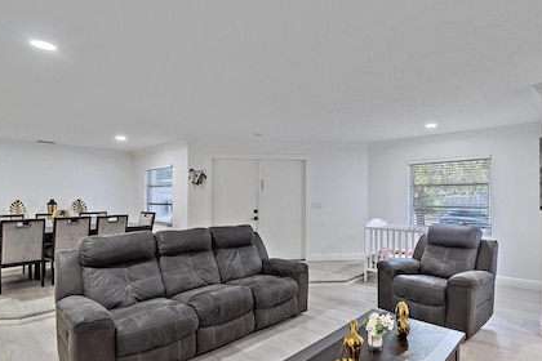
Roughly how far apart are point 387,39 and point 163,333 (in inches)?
104

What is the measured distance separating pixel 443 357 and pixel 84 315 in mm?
2285

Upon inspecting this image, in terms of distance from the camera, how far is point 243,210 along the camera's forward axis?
6521 mm

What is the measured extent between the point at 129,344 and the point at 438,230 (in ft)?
10.8

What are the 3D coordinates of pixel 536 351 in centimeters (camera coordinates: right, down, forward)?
(230, 148, 256)

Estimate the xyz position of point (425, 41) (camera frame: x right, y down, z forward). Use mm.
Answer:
(1072, -951, 2214)

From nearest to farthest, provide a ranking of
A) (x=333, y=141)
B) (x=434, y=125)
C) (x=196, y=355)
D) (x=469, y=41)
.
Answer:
(x=469, y=41) < (x=196, y=355) < (x=434, y=125) < (x=333, y=141)

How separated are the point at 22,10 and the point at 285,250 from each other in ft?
17.4

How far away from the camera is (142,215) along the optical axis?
7.13 m

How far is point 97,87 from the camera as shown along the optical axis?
356cm

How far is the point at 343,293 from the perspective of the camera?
4454mm

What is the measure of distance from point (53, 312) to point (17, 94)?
2386mm

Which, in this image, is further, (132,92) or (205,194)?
(205,194)

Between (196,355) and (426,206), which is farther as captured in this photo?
(426,206)

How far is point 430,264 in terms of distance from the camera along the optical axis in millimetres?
3562

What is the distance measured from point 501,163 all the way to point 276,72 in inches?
153

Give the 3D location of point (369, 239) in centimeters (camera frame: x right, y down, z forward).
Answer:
(163, 96, 522)

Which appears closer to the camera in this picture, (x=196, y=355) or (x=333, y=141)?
(x=196, y=355)

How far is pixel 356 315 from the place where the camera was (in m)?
3.62

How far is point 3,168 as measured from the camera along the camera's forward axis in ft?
22.8

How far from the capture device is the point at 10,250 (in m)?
4.71

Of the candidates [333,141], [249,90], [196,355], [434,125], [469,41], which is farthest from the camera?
[333,141]

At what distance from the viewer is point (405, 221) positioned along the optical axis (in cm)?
581
